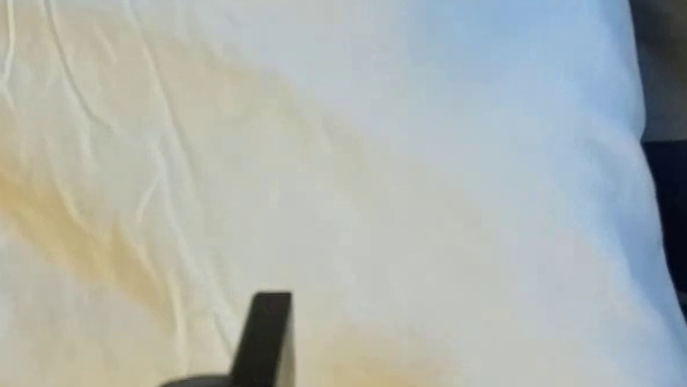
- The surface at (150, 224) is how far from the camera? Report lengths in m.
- 0.263 meters
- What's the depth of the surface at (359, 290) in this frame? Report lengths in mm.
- 246 millimeters
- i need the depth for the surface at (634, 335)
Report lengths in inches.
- 10.0 inches
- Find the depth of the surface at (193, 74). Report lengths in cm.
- 24.9 centimeters
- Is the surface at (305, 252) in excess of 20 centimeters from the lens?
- Yes
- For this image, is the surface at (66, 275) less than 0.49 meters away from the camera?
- Yes
